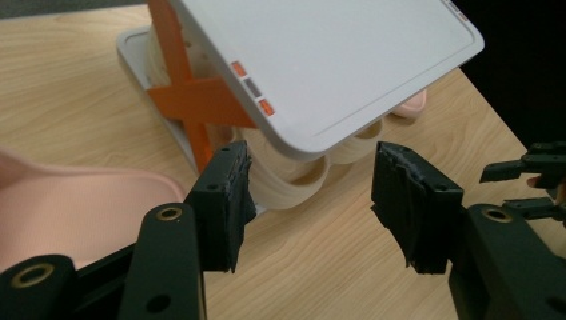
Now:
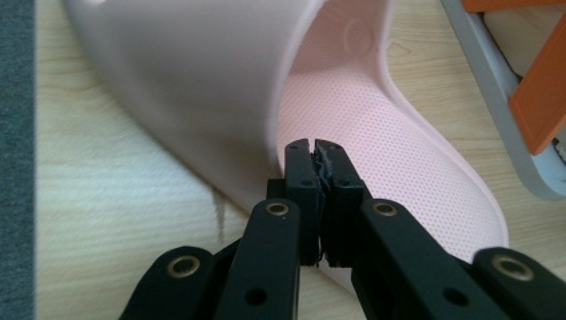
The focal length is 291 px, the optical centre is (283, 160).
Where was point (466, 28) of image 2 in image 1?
[168, 126]
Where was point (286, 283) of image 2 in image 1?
on the gripper
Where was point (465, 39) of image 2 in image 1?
[171, 132]
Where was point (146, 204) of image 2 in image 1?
out of view
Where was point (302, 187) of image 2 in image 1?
on the gripper
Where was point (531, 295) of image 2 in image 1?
on the gripper
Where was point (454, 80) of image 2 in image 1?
[167, 165]
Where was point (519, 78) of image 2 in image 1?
hidden
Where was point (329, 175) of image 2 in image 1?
on the gripper
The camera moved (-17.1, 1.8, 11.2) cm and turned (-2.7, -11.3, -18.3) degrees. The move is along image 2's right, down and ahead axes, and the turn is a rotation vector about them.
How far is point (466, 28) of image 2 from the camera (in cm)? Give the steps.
Match in image 1: (168, 126)
Lens distortion: small
Corrected for the turn = (168, 126) rotated by (2.7, 11.3, 18.3) degrees = (246, 90)
Shift in x = 246 - 466 = -220 px
Pixels from centre = 246 - 283 = -37 px
Depth = (focal length × move right - pixels from centre × move ahead) / shift = (291 × (-17.1) - (-37) × 11.2) / (-220) = (-4976.1 - (-414.4)) / (-220) = -4561.7 / (-220) = 20.7 cm
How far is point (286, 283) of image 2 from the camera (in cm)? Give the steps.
Match in image 1: it moves with the camera, so can't triangulate
Depth by eye ≈ 5.1 cm
